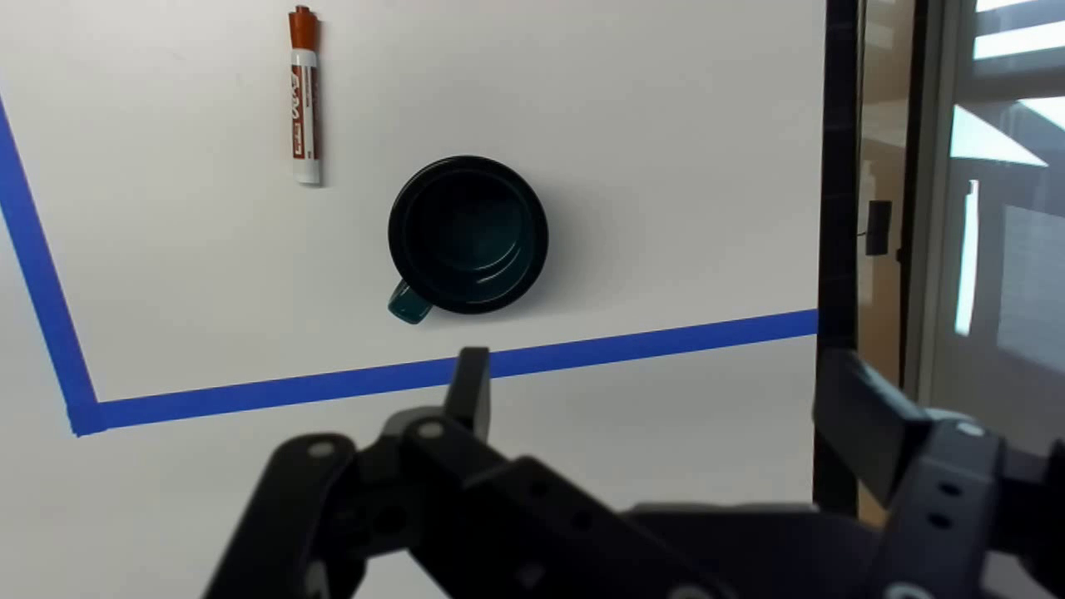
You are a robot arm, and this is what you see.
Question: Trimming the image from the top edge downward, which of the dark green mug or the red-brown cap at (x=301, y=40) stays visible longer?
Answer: The dark green mug

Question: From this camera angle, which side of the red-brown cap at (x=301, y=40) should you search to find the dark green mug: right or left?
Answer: Right

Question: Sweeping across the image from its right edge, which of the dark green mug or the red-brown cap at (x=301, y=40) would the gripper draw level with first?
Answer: The dark green mug

